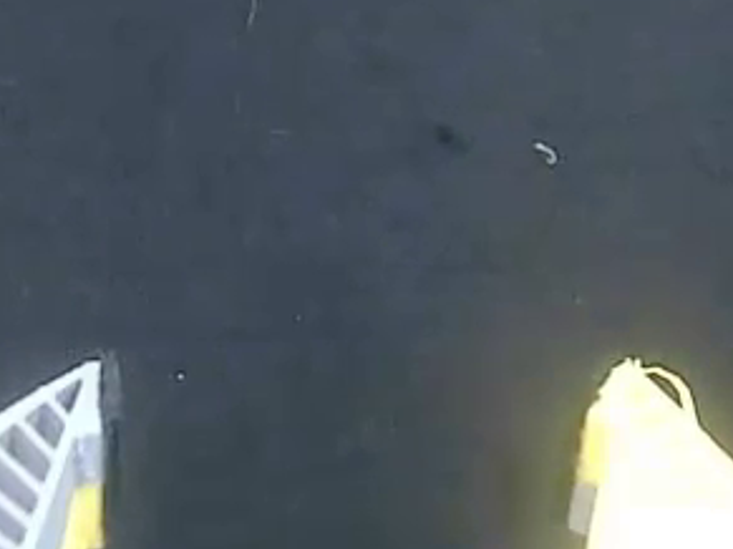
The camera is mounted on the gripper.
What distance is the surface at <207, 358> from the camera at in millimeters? 312 millimetres
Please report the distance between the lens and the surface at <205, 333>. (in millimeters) 313 millimetres
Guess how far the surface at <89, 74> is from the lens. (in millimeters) 321 millimetres
